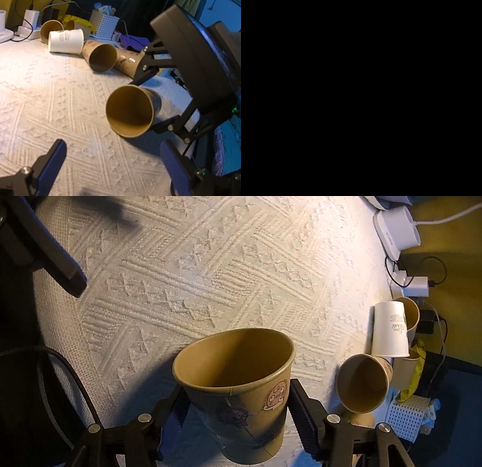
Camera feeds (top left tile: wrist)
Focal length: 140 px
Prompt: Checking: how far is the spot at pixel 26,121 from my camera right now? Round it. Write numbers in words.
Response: fifteen centimetres

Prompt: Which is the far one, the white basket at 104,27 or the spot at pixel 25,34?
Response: the white basket at 104,27

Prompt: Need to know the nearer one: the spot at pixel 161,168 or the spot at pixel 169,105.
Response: the spot at pixel 161,168

